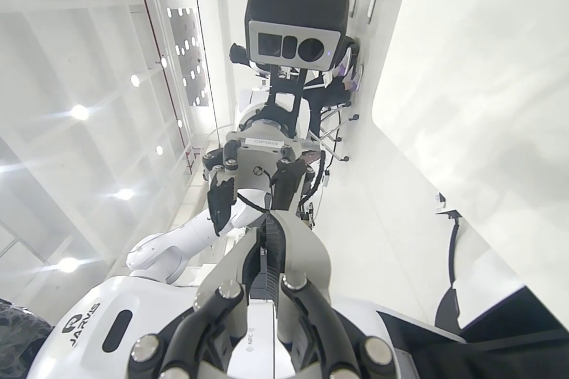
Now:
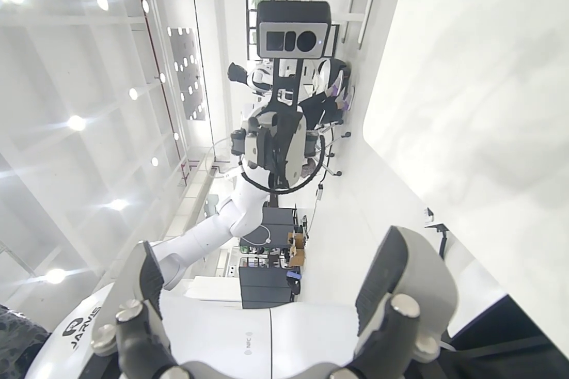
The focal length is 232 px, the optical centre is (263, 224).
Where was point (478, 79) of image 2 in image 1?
[507, 48]
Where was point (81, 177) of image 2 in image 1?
[87, 168]
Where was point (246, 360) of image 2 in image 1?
[248, 357]
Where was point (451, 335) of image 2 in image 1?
[461, 326]
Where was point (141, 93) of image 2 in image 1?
[143, 79]
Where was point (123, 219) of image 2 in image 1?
[131, 208]
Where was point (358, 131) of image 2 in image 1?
[366, 113]
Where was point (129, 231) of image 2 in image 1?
[137, 220]
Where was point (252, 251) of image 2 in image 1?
hidden
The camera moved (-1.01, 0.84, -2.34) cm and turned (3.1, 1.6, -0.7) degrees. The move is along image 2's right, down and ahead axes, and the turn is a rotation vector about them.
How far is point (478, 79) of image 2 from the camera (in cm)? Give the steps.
In image 1: (507, 48)
Lens distortion: small
Corrected for the turn = (507, 48) rotated by (-3.1, -1.6, 0.7) degrees = (487, 74)
Disparity in x = 487 - 478 = 9 px, too small to triangulate
Depth ≈ 30.3 cm
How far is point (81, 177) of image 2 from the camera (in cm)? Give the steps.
In image 1: (87, 168)
Lens distortion: small
Corrected for the turn = (87, 168) rotated by (-3.1, -1.6, 0.7) degrees = (79, 178)
Disparity in x = 79 - 81 = -2 px, too small to triangulate
Depth ≈ 438.6 cm
